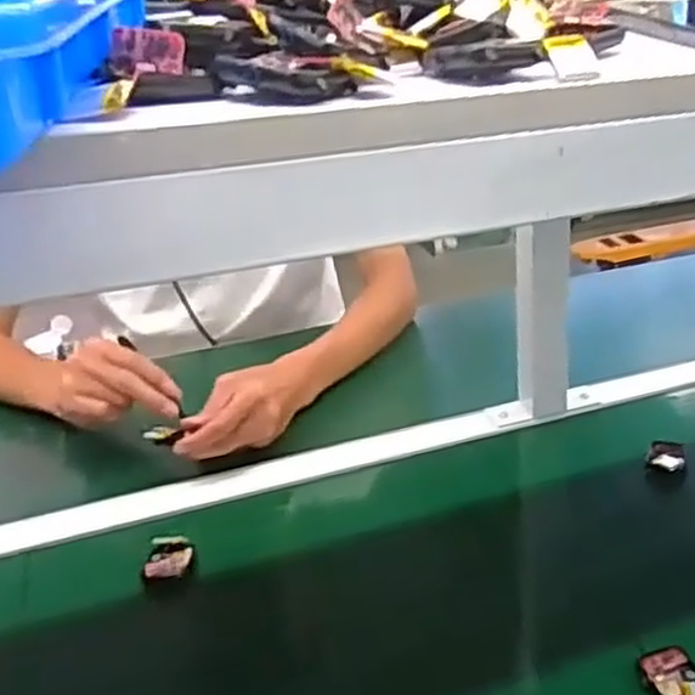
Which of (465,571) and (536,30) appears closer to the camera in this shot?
(536,30)

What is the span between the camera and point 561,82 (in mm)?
351

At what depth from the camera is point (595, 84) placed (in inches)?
13.91

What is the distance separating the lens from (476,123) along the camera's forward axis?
35.2 centimetres

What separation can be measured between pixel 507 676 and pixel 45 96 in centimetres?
108.5

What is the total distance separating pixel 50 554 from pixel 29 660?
8.5 centimetres

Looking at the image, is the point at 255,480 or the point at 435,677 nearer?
the point at 255,480

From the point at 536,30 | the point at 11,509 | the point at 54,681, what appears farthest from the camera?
the point at 11,509

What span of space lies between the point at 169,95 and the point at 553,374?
1.997 ft

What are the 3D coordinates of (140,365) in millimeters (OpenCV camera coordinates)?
(-186, 16, 877)

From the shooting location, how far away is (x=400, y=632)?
1260 millimetres

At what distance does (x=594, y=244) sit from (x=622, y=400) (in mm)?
2039

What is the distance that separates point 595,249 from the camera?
2.758 m

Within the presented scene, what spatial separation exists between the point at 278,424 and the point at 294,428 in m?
0.067

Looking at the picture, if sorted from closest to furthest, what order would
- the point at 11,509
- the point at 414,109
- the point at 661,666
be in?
the point at 414,109
the point at 661,666
the point at 11,509

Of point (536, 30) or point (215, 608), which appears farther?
point (215, 608)

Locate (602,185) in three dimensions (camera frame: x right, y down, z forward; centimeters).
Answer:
(11.1, -7.1, 37.9)

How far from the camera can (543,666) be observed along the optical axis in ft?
3.356

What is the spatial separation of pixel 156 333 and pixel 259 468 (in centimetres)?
29.7

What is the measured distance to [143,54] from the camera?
0.345 meters

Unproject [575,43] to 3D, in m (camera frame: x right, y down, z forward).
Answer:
(0.093, -0.124, 0.355)

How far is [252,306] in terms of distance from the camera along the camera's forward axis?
3.715ft

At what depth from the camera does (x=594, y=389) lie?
91.4 centimetres
